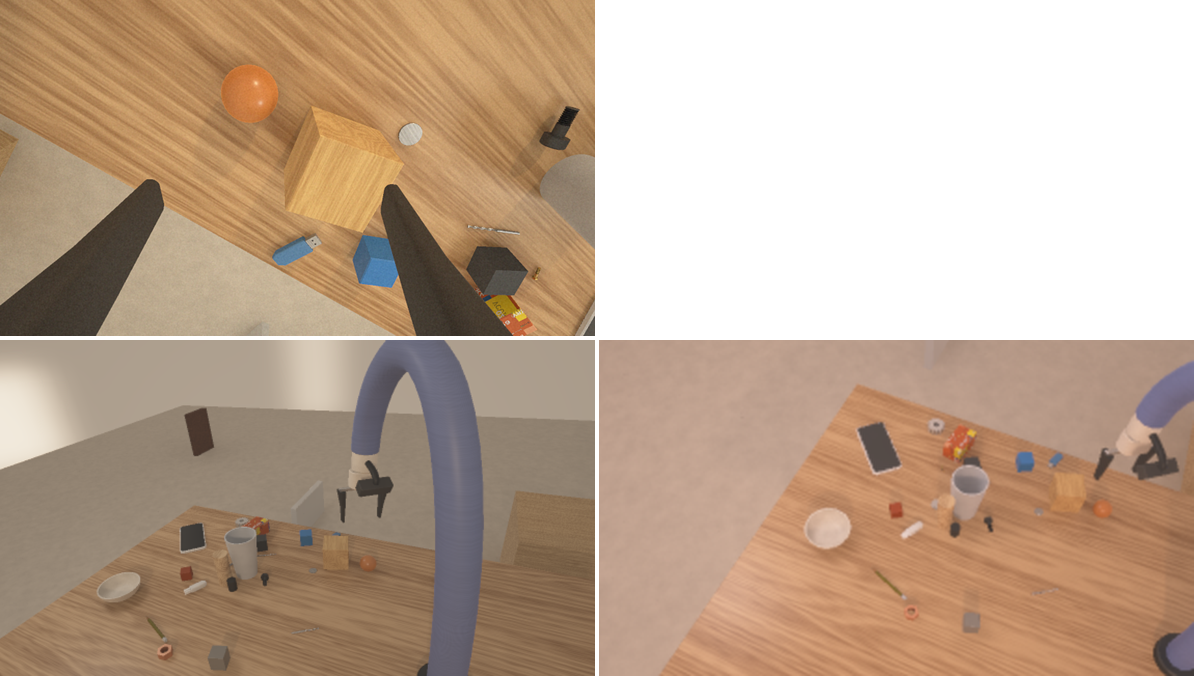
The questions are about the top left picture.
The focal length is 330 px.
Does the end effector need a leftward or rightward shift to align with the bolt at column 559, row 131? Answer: right
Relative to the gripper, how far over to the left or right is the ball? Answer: 2.3cm left
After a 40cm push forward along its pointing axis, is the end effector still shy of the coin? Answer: no
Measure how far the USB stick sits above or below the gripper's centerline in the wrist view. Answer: 15.8cm down
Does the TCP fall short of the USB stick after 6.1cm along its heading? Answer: yes
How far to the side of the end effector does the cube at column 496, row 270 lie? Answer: 19.6cm right
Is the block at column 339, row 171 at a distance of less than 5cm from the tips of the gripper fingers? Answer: no
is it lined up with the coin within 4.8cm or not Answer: no
